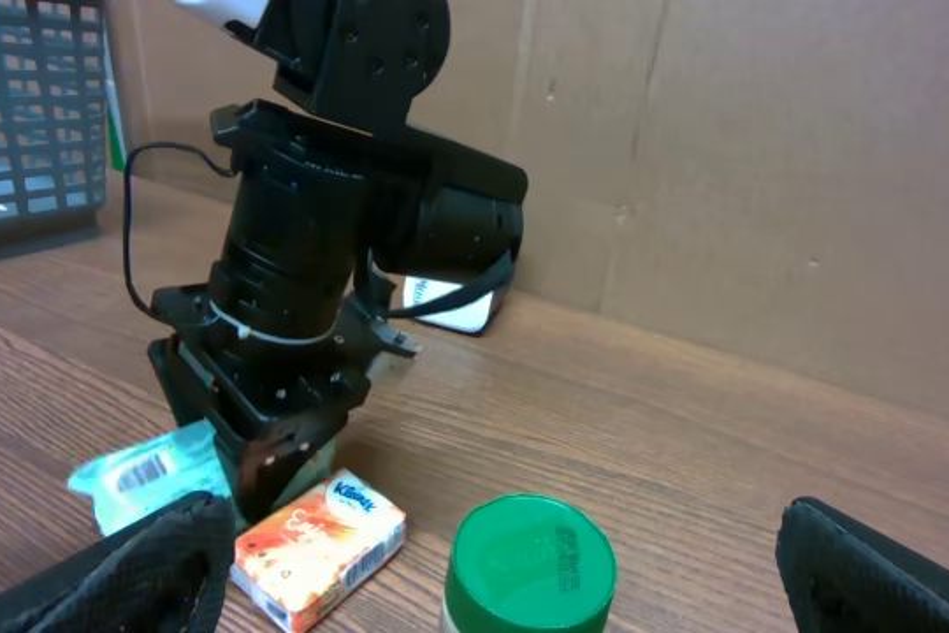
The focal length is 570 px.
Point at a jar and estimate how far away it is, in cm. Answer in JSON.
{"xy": [531, 572], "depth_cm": 21.4}
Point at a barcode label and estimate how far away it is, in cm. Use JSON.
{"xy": [152, 468], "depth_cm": 25.9}
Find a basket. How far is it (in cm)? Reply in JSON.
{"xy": [27, 43], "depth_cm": 52.7}
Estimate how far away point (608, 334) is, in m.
0.60
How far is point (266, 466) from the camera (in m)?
0.28
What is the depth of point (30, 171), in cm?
56.3
